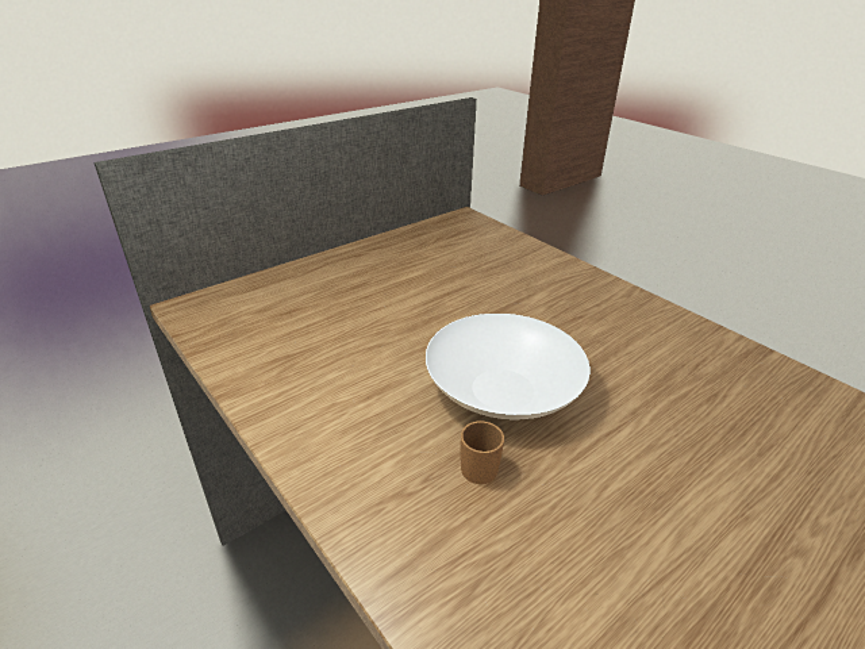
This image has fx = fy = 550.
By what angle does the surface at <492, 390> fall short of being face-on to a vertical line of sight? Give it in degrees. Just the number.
0

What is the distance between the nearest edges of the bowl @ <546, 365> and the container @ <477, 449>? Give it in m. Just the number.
0.02

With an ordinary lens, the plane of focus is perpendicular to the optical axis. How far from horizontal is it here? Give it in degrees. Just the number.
56

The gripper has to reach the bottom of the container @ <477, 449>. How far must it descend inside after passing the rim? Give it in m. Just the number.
0.06

